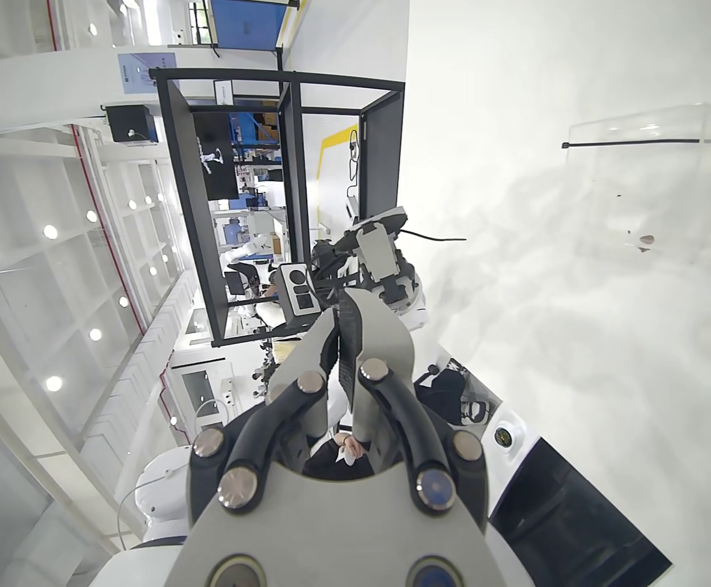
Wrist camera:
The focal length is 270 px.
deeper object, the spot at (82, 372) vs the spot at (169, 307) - the spot at (169, 307)
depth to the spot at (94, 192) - 11.4 ft
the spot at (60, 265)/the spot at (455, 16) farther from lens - the spot at (60, 265)
